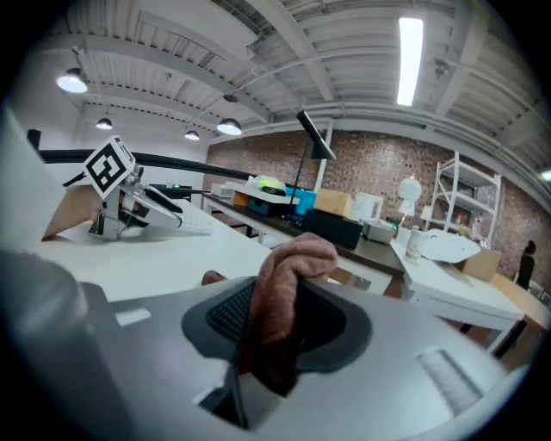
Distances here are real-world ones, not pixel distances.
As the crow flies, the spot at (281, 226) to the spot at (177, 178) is 655 centimeters.
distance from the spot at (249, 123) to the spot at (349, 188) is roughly 367 centimeters
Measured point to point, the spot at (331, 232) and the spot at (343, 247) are 6 centimeters apart.
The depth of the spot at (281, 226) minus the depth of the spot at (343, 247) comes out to 12 centimeters.
